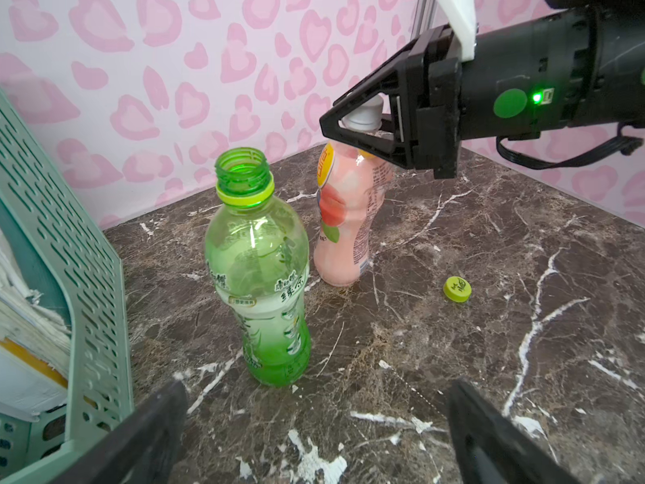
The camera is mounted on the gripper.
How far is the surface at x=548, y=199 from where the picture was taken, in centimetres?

48.7 centimetres.

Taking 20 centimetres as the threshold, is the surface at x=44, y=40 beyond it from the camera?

Yes.

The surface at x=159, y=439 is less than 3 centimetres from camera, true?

No.

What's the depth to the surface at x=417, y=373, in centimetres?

28.5 centimetres.

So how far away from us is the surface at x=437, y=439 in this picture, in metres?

0.247 metres.

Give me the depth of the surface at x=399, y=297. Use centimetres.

34.6 centimetres.

